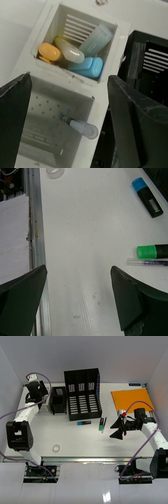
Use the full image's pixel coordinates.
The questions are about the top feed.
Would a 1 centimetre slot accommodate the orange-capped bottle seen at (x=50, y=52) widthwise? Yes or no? No.
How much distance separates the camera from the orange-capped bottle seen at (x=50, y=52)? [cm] About 21 centimetres.
